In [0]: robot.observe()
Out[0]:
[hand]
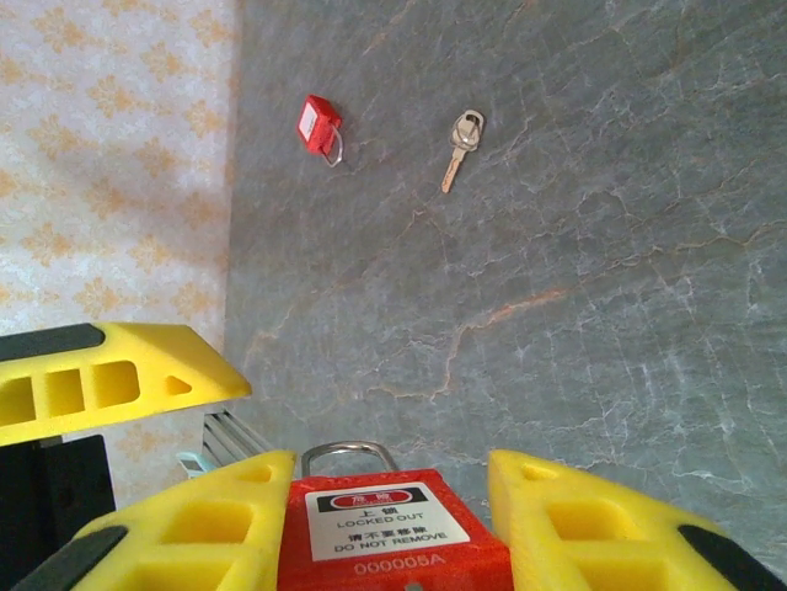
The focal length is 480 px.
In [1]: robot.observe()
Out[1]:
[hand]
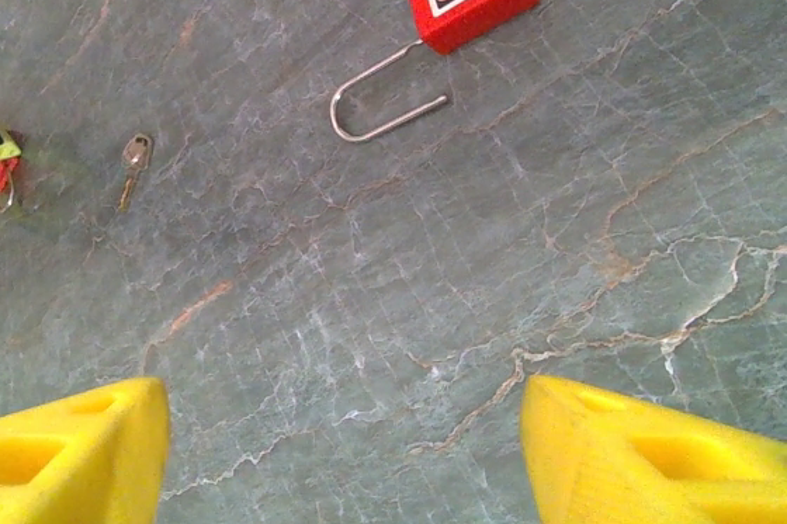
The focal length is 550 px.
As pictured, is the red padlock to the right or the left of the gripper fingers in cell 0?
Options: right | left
left
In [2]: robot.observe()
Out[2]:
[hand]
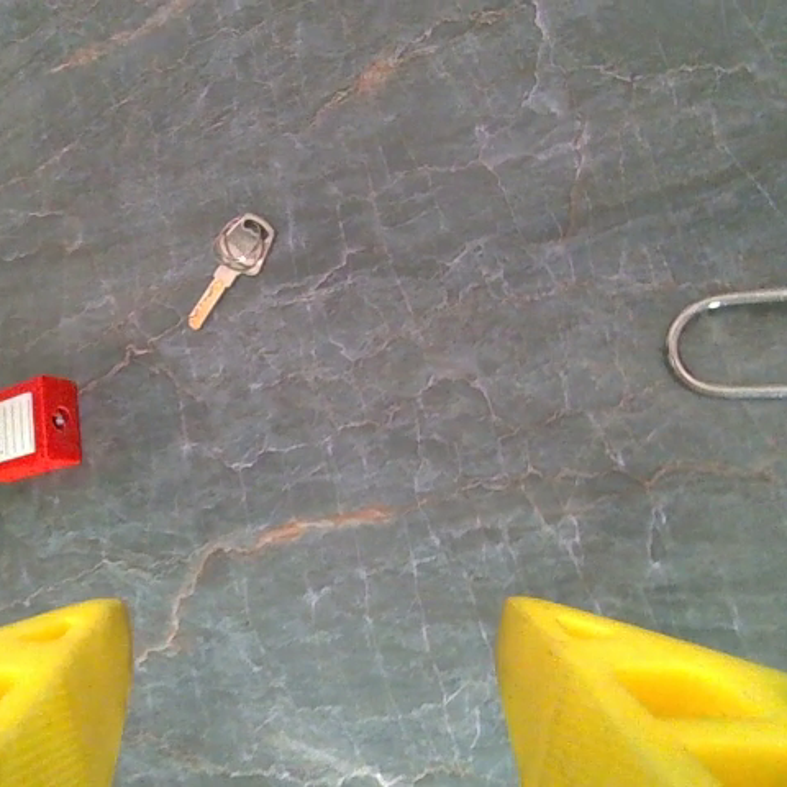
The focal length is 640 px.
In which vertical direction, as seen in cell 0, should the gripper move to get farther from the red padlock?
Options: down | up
down
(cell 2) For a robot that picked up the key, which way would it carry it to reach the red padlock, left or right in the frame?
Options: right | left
left
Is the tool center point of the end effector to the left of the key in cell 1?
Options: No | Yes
No
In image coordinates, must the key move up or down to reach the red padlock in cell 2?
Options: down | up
down
